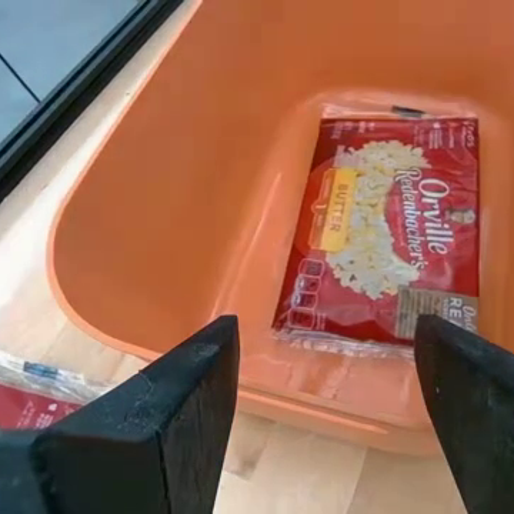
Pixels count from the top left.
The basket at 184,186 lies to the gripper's left.
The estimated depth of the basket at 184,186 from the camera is 22.8 cm.
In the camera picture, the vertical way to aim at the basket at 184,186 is up.
